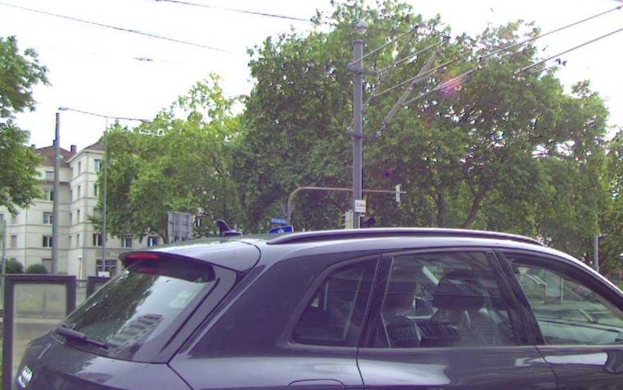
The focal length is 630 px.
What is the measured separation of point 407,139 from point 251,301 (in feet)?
113

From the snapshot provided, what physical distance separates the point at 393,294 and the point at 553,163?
1649 inches

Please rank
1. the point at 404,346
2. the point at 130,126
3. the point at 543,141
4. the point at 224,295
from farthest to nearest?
the point at 130,126 → the point at 543,141 → the point at 404,346 → the point at 224,295

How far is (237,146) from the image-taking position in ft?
147

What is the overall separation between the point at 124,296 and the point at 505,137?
36953 millimetres

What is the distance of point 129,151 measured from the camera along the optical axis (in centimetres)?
7113

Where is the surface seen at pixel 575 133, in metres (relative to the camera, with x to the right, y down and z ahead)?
(17.63, -3.89, 43.46)

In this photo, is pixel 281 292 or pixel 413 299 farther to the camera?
pixel 413 299

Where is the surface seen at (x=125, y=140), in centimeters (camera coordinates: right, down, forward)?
(-1928, -532, 6643)

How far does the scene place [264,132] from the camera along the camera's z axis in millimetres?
47678

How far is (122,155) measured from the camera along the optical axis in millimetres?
63017

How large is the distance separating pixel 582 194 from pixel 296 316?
151ft

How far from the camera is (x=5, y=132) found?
31.7m

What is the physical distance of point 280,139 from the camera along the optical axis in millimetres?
46978

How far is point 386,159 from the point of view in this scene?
124 feet

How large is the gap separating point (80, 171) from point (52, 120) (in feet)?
165

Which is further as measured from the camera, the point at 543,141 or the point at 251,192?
the point at 251,192

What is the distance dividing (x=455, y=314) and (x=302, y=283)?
1.04 metres

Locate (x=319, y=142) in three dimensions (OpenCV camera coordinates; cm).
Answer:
(53, -340, 4444)

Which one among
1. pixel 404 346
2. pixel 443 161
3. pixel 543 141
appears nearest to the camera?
pixel 404 346

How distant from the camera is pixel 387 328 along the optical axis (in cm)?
358

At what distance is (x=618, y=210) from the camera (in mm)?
75896

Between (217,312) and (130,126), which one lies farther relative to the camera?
(130,126)
